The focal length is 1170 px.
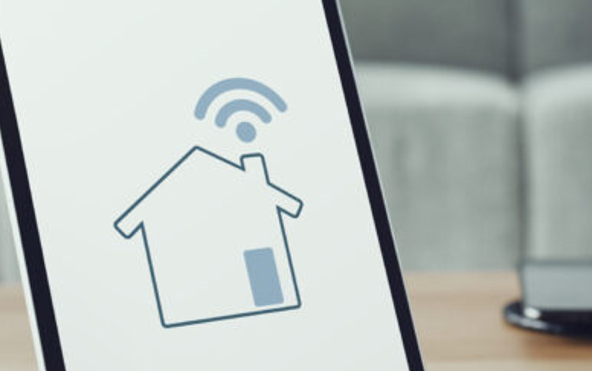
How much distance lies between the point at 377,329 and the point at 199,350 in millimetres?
82

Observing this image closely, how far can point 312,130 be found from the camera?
50 cm

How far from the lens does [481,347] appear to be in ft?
2.04

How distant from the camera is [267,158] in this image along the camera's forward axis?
1.60 feet

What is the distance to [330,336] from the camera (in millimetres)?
477

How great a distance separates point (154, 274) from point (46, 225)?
0.15ft

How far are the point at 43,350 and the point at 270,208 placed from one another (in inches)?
4.6

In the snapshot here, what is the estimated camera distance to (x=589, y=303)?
2.16 feet

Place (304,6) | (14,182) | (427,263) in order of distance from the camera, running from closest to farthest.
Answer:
(14,182), (304,6), (427,263)

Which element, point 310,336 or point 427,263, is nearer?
point 310,336

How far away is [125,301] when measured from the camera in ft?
1.45

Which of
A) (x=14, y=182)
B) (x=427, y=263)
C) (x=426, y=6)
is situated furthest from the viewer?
(x=426, y=6)

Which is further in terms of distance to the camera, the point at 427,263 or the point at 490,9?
the point at 490,9

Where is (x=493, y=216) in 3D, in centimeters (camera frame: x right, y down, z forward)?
(28, 4, 171)

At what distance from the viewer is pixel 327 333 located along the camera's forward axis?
477 mm

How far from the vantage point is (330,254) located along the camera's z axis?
0.49m

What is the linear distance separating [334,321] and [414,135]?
4.02ft

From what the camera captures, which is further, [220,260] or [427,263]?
[427,263]

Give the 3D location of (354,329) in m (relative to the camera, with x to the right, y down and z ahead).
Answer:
(0.02, 0.06, 0.48)

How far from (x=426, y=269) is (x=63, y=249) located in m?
1.34

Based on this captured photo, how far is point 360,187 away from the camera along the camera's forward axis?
1.67 ft

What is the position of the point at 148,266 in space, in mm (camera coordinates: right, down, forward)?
(-57, 31, 450)
